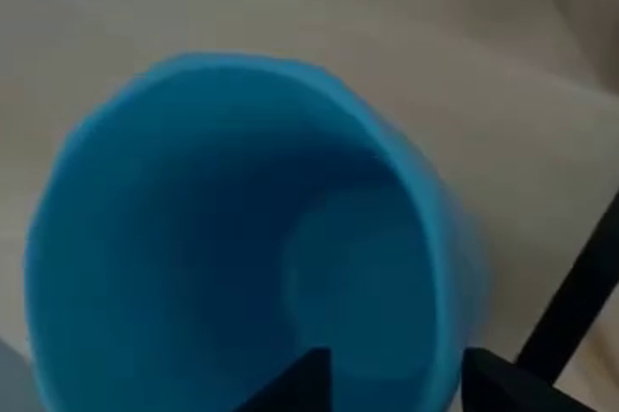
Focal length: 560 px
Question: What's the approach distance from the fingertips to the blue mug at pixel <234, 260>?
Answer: Approximately 0.056 meters.

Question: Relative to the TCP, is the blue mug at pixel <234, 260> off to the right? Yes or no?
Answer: no

